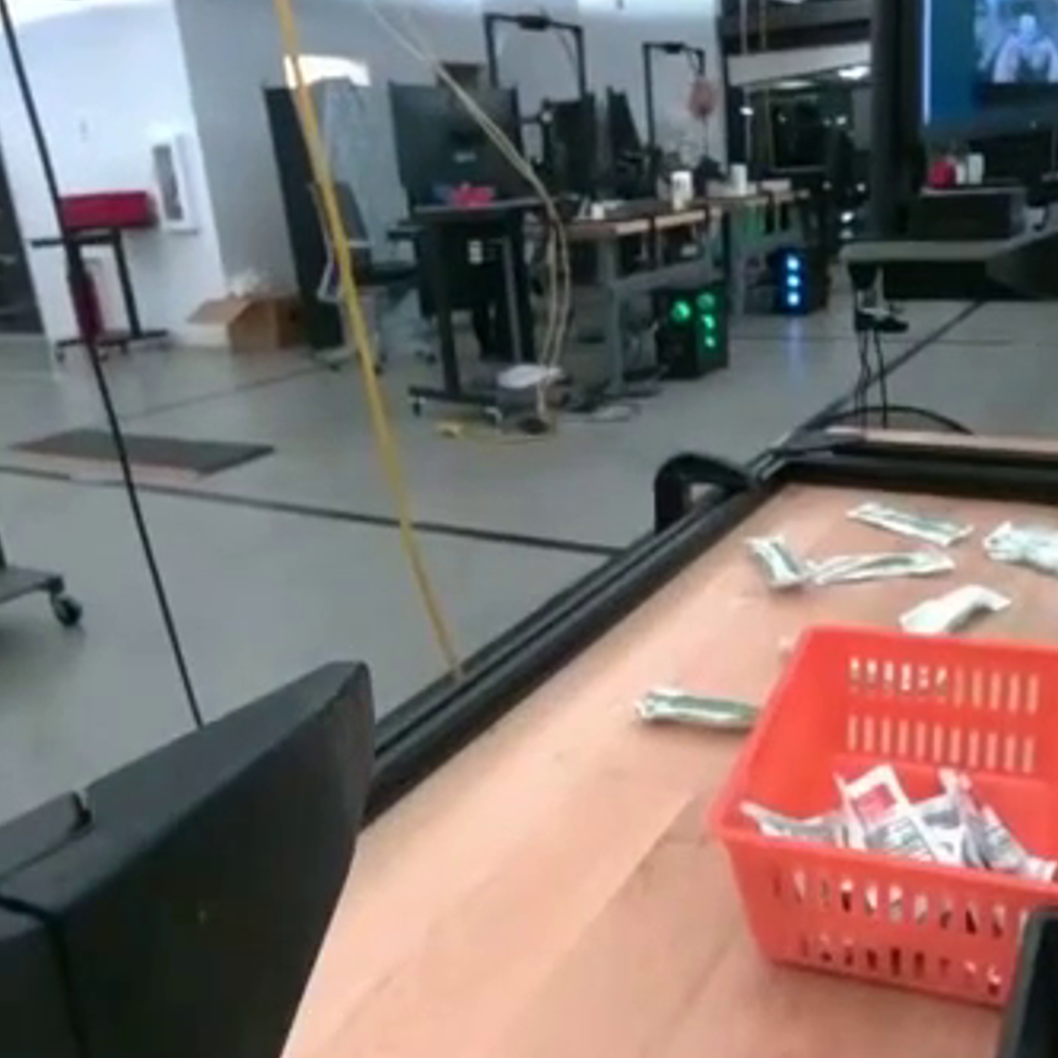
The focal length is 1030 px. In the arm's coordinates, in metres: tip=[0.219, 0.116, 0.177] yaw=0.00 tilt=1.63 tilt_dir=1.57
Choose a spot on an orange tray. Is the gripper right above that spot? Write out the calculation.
Orange tray: at (916, 808)
Going straight down, the gripper lands: below the picture
Gap right in the picture: about 0.075 m
Gap up in the picture: about 0.225 m
Picture right, in the arm's axes = (cos(yaw), sin(yaw)) = (cos(0.00), sin(0.00)) = (1.000, 0.000)
Picture up, in the arm's axes = (-sin(yaw), cos(yaw)) = (0.000, 1.000)
Move = gap right * picture right + gap up * picture up = 0.075 * (1.000, 0.000) + 0.225 * (0.000, 1.000) = (0.075, 0.225) m
Goal = tip + move = (0.219, 0.116) + (0.075, 0.225) = (0.294, 0.341) m
Length of the move = sqrt(0.075^2 + 0.225^2) = 0.237 m
Lined up (within 0.02 m)? 0.237 >= 0.02, so no
